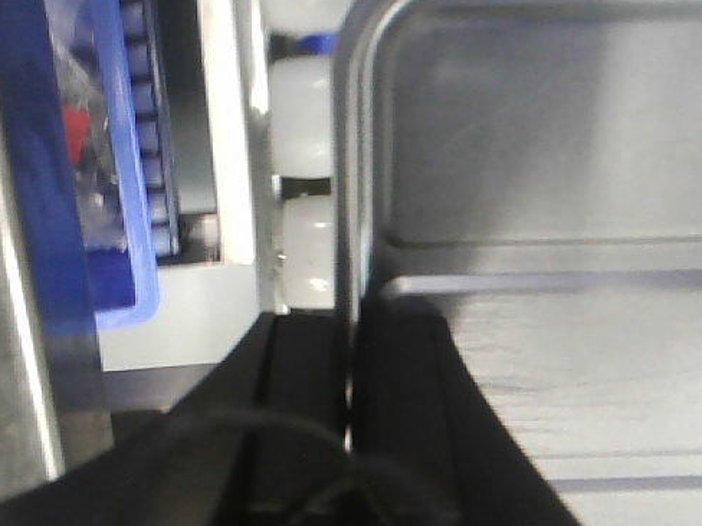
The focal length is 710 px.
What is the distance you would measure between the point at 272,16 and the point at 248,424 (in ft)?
0.467

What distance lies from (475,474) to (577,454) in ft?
0.233

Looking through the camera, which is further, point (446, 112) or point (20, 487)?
point (20, 487)

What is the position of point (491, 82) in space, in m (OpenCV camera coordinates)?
(0.021, -0.027, 0.104)

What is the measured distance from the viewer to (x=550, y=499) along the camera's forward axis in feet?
0.234

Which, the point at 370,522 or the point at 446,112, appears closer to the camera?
the point at 370,522

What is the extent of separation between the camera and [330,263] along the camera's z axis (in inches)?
8.55

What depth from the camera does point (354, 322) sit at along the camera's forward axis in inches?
4.27

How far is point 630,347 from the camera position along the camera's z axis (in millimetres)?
127

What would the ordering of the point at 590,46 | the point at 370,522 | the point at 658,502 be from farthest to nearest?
the point at 658,502
the point at 590,46
the point at 370,522

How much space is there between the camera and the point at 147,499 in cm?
6.6

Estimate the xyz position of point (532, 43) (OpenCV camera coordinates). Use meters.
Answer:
(0.026, -0.032, 0.102)

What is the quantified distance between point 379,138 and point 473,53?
0.018 metres

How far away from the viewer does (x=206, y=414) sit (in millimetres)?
83

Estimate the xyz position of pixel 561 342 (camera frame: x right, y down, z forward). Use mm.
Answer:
(36, 14, 125)

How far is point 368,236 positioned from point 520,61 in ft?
0.112

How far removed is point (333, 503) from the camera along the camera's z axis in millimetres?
76

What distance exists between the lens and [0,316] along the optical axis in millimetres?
144

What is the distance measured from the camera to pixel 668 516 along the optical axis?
5.54 inches

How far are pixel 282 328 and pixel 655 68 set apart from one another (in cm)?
6.7

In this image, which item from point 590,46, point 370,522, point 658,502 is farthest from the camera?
point 658,502

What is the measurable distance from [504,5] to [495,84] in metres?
0.012

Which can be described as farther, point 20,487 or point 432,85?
point 20,487
